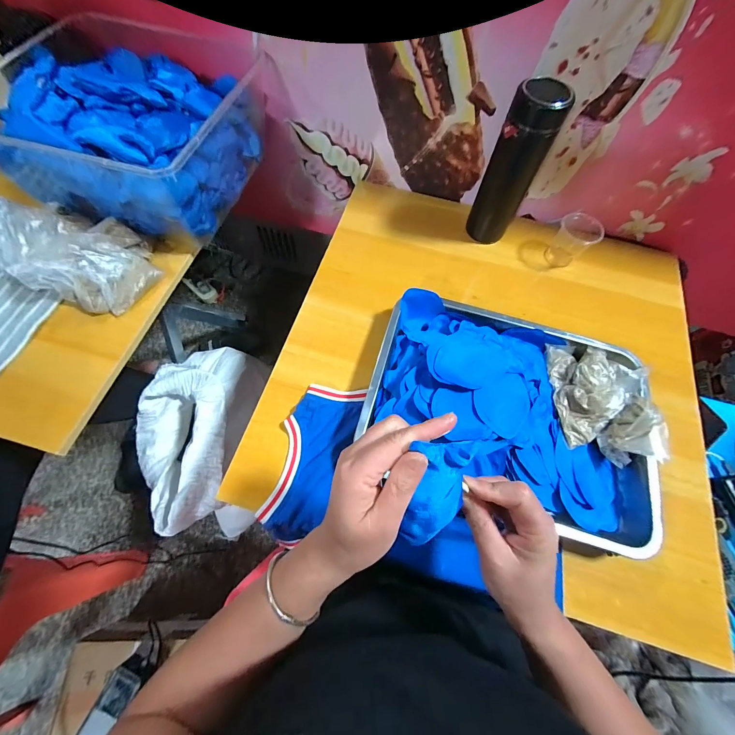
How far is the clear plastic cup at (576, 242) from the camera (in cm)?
52.5
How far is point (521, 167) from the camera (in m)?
0.457
